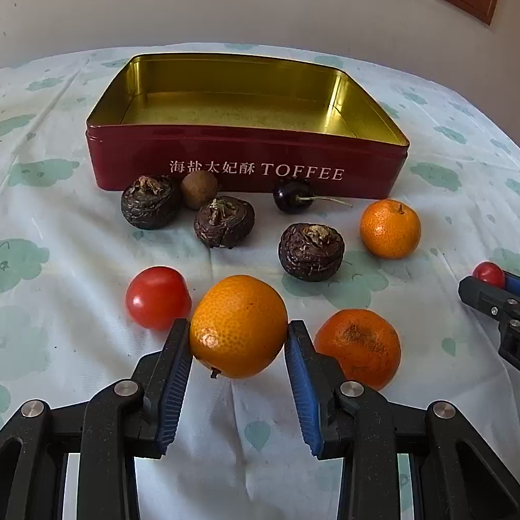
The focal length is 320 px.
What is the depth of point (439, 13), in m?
0.515
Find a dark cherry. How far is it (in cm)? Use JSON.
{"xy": [290, 195], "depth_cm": 20.1}
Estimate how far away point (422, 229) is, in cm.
22.2
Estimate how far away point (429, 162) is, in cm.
29.4
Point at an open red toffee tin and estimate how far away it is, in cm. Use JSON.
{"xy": [245, 163], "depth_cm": 20.2}
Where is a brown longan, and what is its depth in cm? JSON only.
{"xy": [200, 189], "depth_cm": 19.1}
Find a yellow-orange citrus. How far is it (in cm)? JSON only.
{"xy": [239, 325], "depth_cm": 10.6}
